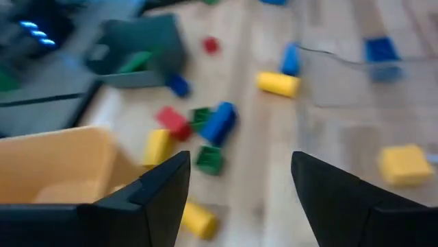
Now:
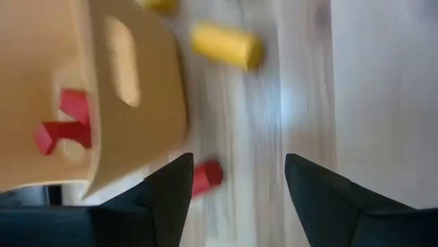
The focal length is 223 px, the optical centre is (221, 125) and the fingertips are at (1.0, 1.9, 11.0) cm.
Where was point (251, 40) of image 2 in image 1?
[209, 218]
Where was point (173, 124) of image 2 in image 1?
out of view
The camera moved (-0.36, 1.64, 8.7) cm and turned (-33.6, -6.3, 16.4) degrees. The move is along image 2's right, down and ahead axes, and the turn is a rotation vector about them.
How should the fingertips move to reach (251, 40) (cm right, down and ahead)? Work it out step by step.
Same point in image 1: (209, 218)
Lens distortion: small
Corrected for the turn = (209, 218) rotated by (33.6, 6.3, -16.4) degrees = (241, 80)
Parallax in y = 80 - 40 = 40 px
Pixels from centre = 80 - 125 = -45 px
Depth = (focal length · move down - pixels from centre · move ahead) / parallax = (223 · 1.64 - (-45) · 8.7) / 40 = (365.72 - (-391.5)) / 40 = 757.22 / 40 = 18.9 cm
Right of the camera = (x - centre x) · depth / focal length = (251 - 221) · 18.9 / 223 = 2.5 cm
Down from the camera = (y - centre y) · depth / focal length = (40 - 125) · 18.9 / 223 = -7.2 cm
From the fingertips = (right, down, depth) - fingertips = (2.5, -7.2, 18.9) - (1.0, 1.9, 11.0) = (1.5, -9.1, 7.9) cm
Between the fingers? no
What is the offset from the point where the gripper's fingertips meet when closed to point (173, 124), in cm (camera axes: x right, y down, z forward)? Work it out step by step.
Same point in image 1: out of view, so can't triangulate
Estimated depth ≈ 22.4 cm
Right of the camera = (x - centre x) · depth / focal length = (173 - 221) · 22.4 / 223 = -4.8 cm
Down from the camera = (y - centre y) · depth / focal length = (124 - 125) · 22.4 / 223 = -0.1 cm
From the fingertips = (right, down, depth) - fingertips = (-4.8, -0.1, 22.4) - (1.0, 1.9, 11.0) = (-5.8, -2.0, 11.4) cm
Between the fingers? no
